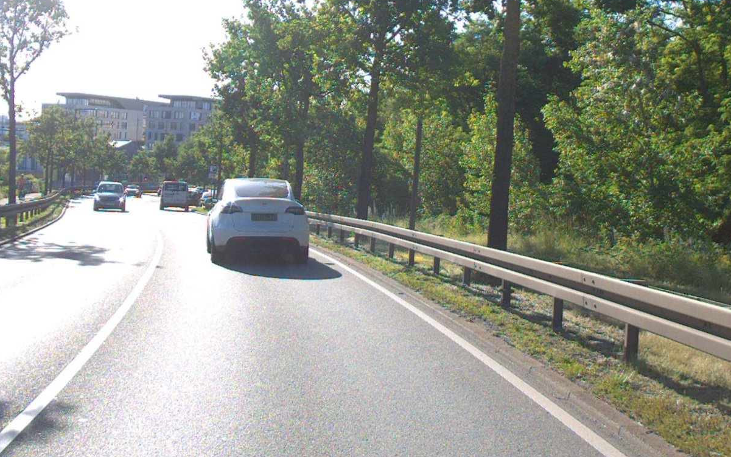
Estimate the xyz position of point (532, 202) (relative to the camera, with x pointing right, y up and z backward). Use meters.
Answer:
(5.12, 0.76, -30.34)

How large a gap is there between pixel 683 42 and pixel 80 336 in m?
28.1

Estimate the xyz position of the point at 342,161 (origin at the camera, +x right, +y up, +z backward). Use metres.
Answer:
(-1.27, 3.61, -55.65)

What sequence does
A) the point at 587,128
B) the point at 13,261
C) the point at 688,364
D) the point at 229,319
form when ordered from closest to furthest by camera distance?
the point at 688,364 < the point at 229,319 < the point at 13,261 < the point at 587,128

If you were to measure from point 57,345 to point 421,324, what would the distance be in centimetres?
391

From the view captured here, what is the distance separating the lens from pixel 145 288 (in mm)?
14171

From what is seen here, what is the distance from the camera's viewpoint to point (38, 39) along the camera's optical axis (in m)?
35.9

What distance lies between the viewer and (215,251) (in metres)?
21.5

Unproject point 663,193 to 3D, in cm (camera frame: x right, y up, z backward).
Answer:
(810, 93, -2691)

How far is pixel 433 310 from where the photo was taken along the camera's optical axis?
12.2 metres

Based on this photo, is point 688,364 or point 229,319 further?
point 229,319

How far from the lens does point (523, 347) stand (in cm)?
906

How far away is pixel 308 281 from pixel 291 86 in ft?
71.7

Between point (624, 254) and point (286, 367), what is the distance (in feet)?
47.2

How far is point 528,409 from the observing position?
6.83 m

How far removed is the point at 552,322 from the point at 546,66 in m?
41.7

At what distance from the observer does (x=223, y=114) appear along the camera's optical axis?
50403 millimetres

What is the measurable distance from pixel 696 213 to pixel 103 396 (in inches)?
948

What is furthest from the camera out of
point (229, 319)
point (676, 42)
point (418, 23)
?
point (676, 42)

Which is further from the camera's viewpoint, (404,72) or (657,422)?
(404,72)

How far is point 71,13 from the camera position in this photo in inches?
1498

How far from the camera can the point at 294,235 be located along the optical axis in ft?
60.0

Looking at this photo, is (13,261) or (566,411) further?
(13,261)
